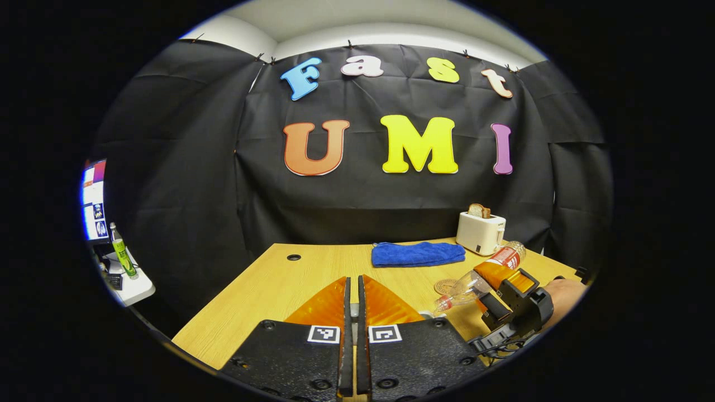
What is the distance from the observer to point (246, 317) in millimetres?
247

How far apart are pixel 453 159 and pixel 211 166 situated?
1047 millimetres

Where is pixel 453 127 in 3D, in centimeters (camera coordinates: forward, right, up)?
(65.9, 45.2, 40.3)

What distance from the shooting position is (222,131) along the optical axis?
0.586 m

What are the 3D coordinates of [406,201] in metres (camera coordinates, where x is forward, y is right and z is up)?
(0.709, 0.211, 0.014)

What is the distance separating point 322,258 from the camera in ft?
1.990

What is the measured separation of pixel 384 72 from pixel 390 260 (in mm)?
984

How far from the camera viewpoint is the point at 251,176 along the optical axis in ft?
2.388

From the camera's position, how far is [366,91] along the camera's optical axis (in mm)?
683

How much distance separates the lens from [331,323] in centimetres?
7.6

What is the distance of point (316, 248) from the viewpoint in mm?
697

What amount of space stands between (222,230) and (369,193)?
0.674 meters

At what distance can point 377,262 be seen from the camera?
0.541m

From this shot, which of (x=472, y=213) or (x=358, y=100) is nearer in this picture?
(x=472, y=213)

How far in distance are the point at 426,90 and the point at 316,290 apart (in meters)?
1.024

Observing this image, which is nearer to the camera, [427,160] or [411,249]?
[411,249]

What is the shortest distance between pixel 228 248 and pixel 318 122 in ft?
2.531

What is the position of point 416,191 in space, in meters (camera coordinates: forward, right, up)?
(0.707, 0.255, 0.061)

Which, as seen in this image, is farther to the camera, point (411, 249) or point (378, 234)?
point (378, 234)

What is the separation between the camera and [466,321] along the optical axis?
234 mm

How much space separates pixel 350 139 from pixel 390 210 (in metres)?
0.381
